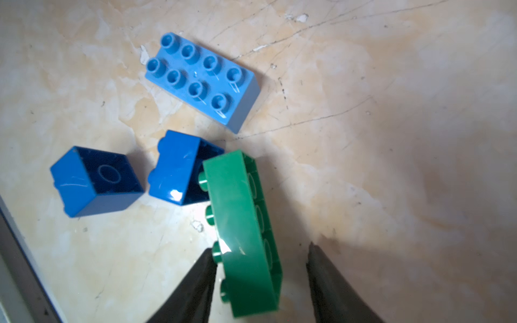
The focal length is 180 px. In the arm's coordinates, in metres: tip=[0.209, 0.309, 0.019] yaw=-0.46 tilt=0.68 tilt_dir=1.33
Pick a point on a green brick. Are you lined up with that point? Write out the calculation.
Green brick: at (243, 232)
Where the gripper would land, going straight down: (261, 262)
Error right in the picture ≈ -0.004 m
Error up in the picture ≈ 0.017 m
Picture right, in the arm's axes = (cos(yaw), sin(yaw)) = (cos(-0.46), sin(-0.46)) = (0.896, -0.444)
Picture up, in the arm's axes = (-sin(yaw), cos(yaw)) = (0.444, 0.896)
Move = error right · picture right + error up · picture up = -0.004 · (0.896, -0.444) + 0.017 · (0.444, 0.896) = (0.004, 0.017) m
Goal = tip + move = (0.209, 0.309) + (0.004, 0.017) = (0.213, 0.326) m
Distance to move = √(0.004² + 0.017²) = 0.017 m
Lined up (within 0.02 m)? 0.017 < 0.02, so yes
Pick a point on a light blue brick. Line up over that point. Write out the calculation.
Light blue brick: at (201, 79)
Where the gripper would land, going straight down: (261, 262)
Error right in the picture ≈ -0.035 m
Error up in the picture ≈ 0.094 m
Picture right, in the arm's axes = (cos(yaw), sin(yaw)) = (cos(-0.46), sin(-0.46)) = (0.896, -0.444)
Picture up, in the arm's axes = (-sin(yaw), cos(yaw)) = (0.444, 0.896)
Move = error right · picture right + error up · picture up = -0.035 · (0.896, -0.444) + 0.094 · (0.444, 0.896) = (0.010, 0.100) m
Goal = tip + move = (0.209, 0.309) + (0.010, 0.100) = (0.219, 0.409) m
Distance to move = √(0.010² + 0.100²) = 0.100 m
Lined up before moving (within 0.02 m)? 0.100 ≥ 0.02, so no
